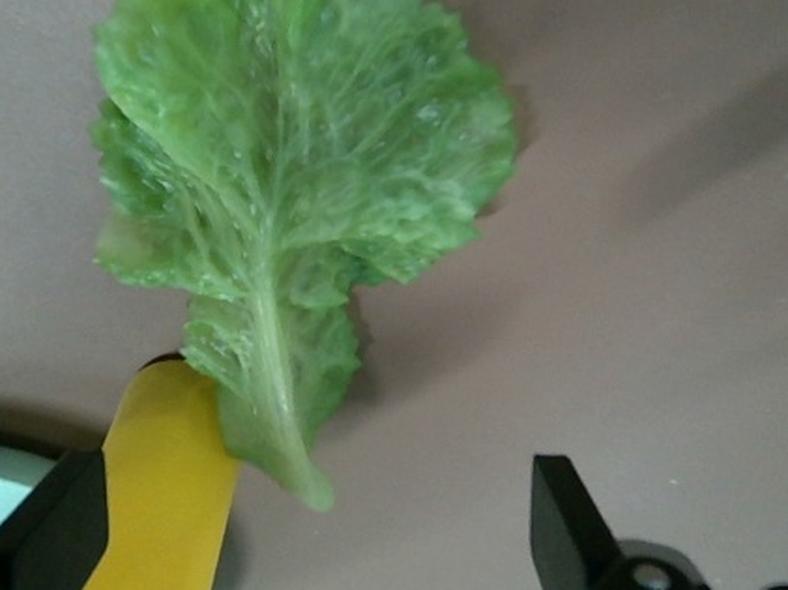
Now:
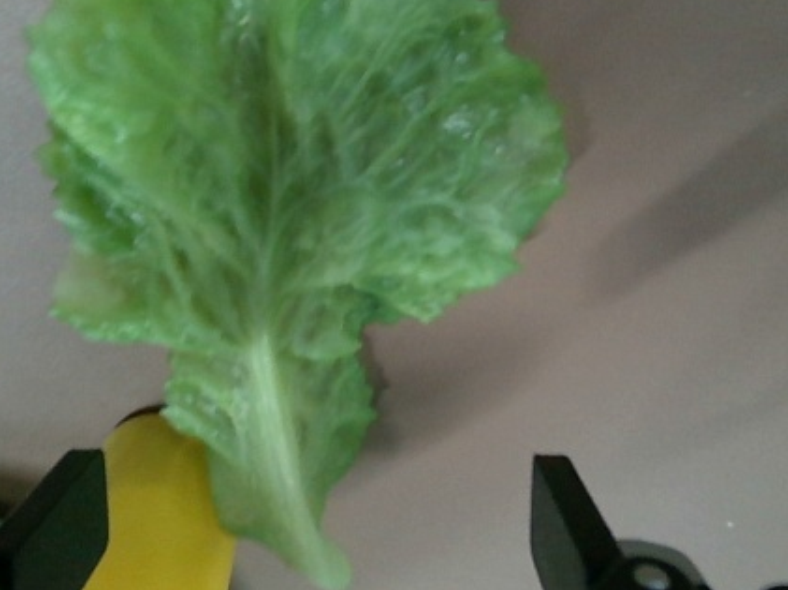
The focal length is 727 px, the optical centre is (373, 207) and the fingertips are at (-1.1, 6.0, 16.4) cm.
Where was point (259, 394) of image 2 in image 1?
[262, 334]
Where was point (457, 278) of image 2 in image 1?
[426, 240]
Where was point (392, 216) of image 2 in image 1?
[373, 186]
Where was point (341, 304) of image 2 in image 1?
[333, 264]
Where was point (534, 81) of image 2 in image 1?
[491, 81]
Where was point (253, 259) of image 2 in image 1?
[260, 218]
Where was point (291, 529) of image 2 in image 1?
[285, 451]
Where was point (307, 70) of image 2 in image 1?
[308, 66]
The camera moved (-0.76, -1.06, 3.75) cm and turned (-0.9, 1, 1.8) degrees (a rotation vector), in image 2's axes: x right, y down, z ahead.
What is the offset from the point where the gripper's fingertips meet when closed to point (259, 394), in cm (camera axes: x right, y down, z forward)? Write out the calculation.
In image 1: (262, 334)
Lens distortion: small
Without the rotation = (262, 334) rotated by (0.9, -1, -1.8) degrees = (253, 326)
Shift in y = 326 - 394 = -68 px
Pixels from centre = 326 - 207 = 119 px
Depth = (focal length * move down - pixels from centre * move ahead) / shift = (727 * (-1.06) - 119 * 3.75) / (-68) = (-770.62 - 446.25) / (-68) = -1216.87 / (-68) = 17.9 cm
Right of the camera = (x - centre x) * depth / focal length = (259 - 373) * 17.9 / 727 = -2.8 cm
Down from the camera = (y - centre y) * depth / focal length = (394 - 207) * 17.9 / 727 = 4.6 cm
Offset = (right, down, depth) - fingertips = (-2.8, 4.6, 17.9) - (-1.1, 6.0, 16.4) = (-1.7, -1.4, 1.5) cm
Between the fingers? no
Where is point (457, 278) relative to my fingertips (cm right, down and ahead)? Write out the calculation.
In image 1: (426, 240)
Lens distortion: small
Without the rotation = (426, 240) rotated by (0.9, -1, -1.8) degrees = (414, 227)
Shift in y = 227 - 278 = -51 px
Pixels from centre = 227 - 207 = 20 px
Depth = (focal length * move down - pixels from centre * move ahead) / shift = (727 * (-1.06) - 20 * 3.75) / (-51) = (-770.62 - 75) / (-51) = -845.62 / (-51) = 16.6 cm
Right of the camera = (x - centre x) * depth / focal length = (457 - 373) * 16.6 / 727 = 1.9 cm
Down from the camera = (y - centre y) * depth / focal length = (278 - 207) * 16.6 / 727 = 1.6 cm
Offset = (right, down, depth) - fingertips = (1.9, 1.6, 16.6) - (-1.1, 6.0, 16.4) = (3.0, -4.4, 0.2) cm
Between the fingers? no
